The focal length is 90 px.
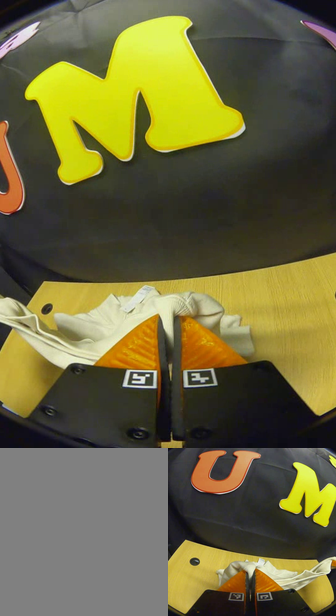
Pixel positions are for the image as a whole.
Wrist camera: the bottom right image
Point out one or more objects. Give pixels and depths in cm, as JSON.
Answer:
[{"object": "cream garment", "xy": [285, 576], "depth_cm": 37.7}, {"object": "wooden table", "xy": [187, 580], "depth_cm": 22.4}]

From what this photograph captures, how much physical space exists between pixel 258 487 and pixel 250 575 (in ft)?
1.012

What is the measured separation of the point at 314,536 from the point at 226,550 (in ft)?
1.669

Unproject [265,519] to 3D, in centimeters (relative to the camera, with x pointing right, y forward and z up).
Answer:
(5.6, 35.3, 5.9)

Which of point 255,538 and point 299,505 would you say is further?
point 255,538

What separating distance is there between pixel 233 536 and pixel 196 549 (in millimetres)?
230

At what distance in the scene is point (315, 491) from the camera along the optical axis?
26.2 centimetres

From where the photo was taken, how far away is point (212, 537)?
41.1 cm

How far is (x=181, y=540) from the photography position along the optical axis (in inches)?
17.12

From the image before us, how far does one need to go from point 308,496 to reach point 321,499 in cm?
8.5

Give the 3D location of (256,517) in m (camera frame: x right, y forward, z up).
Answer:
(0.018, 0.349, 0.065)

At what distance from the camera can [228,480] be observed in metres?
0.261

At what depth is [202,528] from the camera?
37.8 cm

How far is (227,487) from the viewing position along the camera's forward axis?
0.910 feet

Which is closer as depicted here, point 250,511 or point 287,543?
point 250,511

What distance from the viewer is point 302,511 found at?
1.056ft

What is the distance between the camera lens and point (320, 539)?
417 mm

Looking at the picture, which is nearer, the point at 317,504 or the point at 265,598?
the point at 265,598
